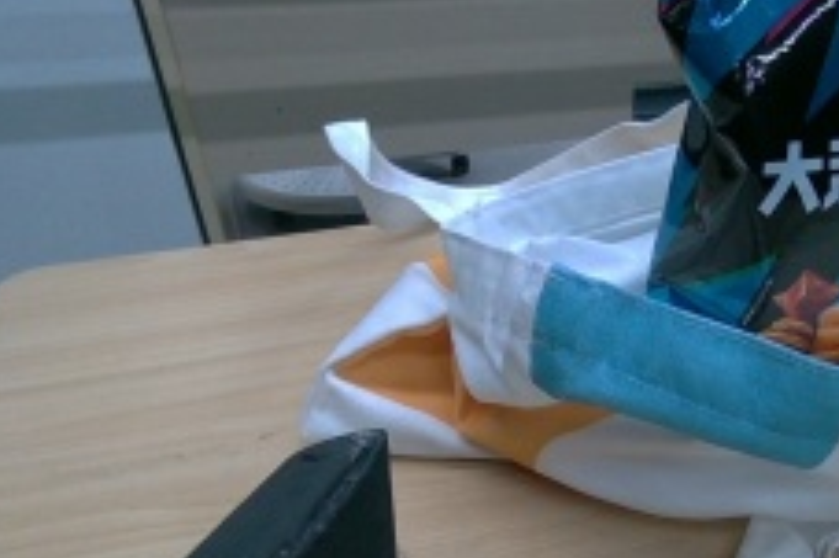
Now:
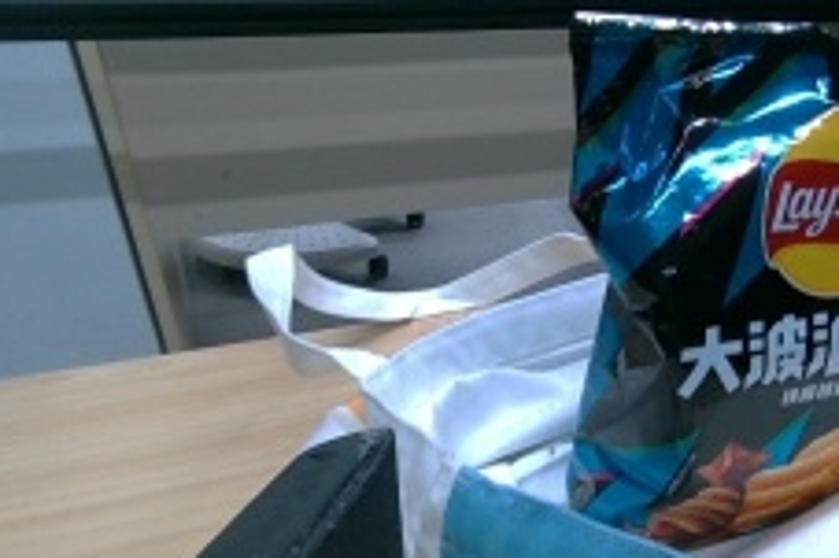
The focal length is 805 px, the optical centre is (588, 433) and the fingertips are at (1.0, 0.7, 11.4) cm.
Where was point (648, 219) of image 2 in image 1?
[737, 23]
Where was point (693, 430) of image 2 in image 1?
[770, 253]
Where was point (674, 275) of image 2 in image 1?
[759, 84]
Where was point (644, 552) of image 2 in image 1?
[731, 338]
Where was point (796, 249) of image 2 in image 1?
out of view
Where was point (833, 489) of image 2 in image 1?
out of view
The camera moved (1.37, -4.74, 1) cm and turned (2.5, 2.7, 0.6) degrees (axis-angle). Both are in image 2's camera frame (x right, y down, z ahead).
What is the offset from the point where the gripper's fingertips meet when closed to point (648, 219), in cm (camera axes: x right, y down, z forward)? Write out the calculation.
Same point in image 1: (737, 23)
Lens distortion: small
Without the rotation = (737, 23) rotated by (-2.5, -2.7, -0.6) degrees = (691, 68)
Shift in y = 68 − 219 = -151 px
Pixels from centre = 68 − 433 = -365 px
Depth = (focal length × move down − pixels from centre × move ahead) ÷ shift = (805 × (-4.74) − (-365) × 1) ÷ (-151) = (-3815.7 − (-365)) ÷ (-151) = -3450.7 ÷ (-151) = 22.9 cm
Right of the camera = (x − centre x) × depth ÷ focal length = (648 − 588) × 22.9 ÷ 805 = 1.7 cm
Down from the camera = (y − centre y) × depth ÷ focal length = (219 − 433) × 22.9 ÷ 805 = -6.1 cm
From the fingertips = (right, down, depth) − fingertips = (1.7, -6.1, 22.9) − (1.0, 0.7, 11.4) = (0.7, -6.8, 11.5) cm
If I closed now, would that point be between the fingertips? no
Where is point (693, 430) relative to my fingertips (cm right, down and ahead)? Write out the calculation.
Same point in image 1: (770, 253)
Lens distortion: small
Without the rotation = (770, 253) rotated by (-2.5, -2.7, -0.6) degrees = (727, 289)
Shift in y = 289 − 430 = -141 px
Pixels from centre = 289 − 433 = -144 px
Depth = (focal length × move down − pixels from centre × move ahead) ÷ shift = (805 × (-4.74) − (-144) × 1) ÷ (-141) = (-3815.7 − (-144)) ÷ (-141) = -3671.7 ÷ (-141) = 26.0 cm
Right of the camera = (x − centre x) × depth ÷ focal length = (693 − 588) × 26.0 ÷ 805 = 3.4 cm
Down from the camera = (y − centre y) × depth ÷ focal length = (430 − 433) × 26.0 ÷ 805 = -0.1 cm
From the fingertips = (right, down, depth) − fingertips = (3.4, -0.1, 26.0) − (1.0, 0.7, 11.4) = (2.4, -0.8, 14.6) cm
If I closed now, would that point be between the fingertips? no
